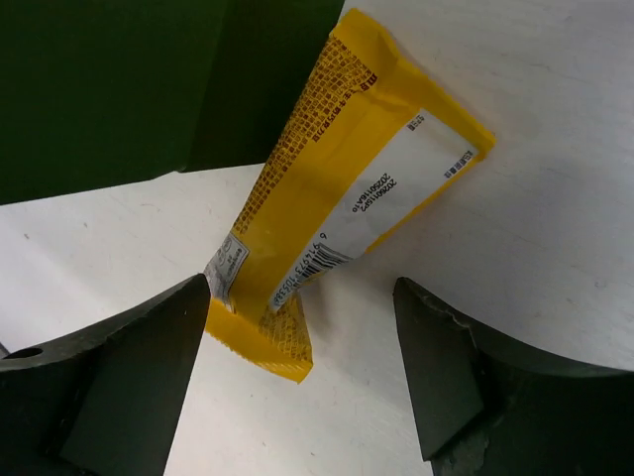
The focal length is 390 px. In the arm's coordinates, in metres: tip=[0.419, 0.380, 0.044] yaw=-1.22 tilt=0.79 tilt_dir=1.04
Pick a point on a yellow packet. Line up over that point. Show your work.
Yellow packet: pixel (374, 141)
Where the gripper would land: (300, 287)
Offset right in the picture ≈ 0.030 m
Offset up in the picture ≈ 0.055 m
Picture right, in the arm's axes = (cos(yaw), sin(yaw)) = (cos(-1.22), sin(-1.22)) = (0.344, -0.939)
Picture up, in the arm's axes = (-sin(yaw), cos(yaw)) = (0.939, 0.344)
Move = offset right * picture right + offset up * picture up = 0.030 * (0.344, -0.939) + 0.055 * (0.939, 0.344) = (0.062, -0.009) m
Goal = tip + move = (0.419, 0.380) + (0.062, -0.009) = (0.481, 0.371) m
Distance to move = sqrt(0.062^2 + (-0.009)^2) = 0.063 m
Lined up to begin with (within 0.02 m)? 0.063 >= 0.02, so no
